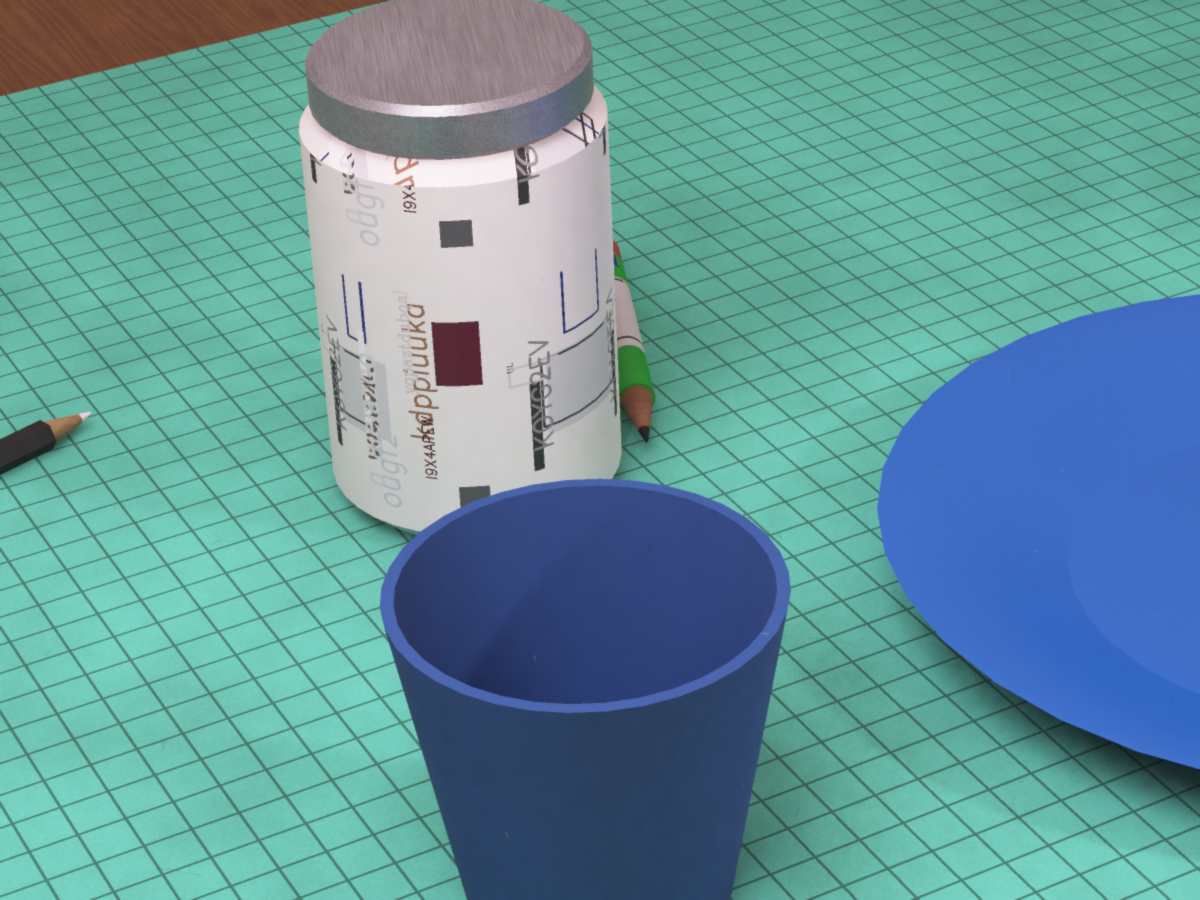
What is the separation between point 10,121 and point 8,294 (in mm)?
128

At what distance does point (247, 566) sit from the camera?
32.41 inches

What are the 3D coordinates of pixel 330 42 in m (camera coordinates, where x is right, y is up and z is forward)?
(-0.070, 0.106, 0.795)

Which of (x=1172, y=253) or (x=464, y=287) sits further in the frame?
(x=1172, y=253)

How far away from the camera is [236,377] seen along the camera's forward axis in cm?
91.0

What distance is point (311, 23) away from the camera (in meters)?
1.129

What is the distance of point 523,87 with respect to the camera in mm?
767

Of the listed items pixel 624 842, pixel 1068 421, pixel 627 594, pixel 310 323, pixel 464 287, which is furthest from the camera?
pixel 310 323

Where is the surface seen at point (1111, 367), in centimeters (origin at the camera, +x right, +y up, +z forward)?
(14.5, 2.3, 86.4)

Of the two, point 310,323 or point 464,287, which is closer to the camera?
point 464,287

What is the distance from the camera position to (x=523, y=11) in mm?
807

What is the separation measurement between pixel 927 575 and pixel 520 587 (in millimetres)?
121

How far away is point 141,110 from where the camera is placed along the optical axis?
3.513 ft

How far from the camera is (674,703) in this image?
63.1cm

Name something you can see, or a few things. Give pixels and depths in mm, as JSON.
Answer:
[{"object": "jar", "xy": [461, 253], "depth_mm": 776}]

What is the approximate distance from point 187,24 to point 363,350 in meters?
2.160

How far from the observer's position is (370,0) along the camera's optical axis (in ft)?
9.625

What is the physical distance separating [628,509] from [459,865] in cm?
9.0
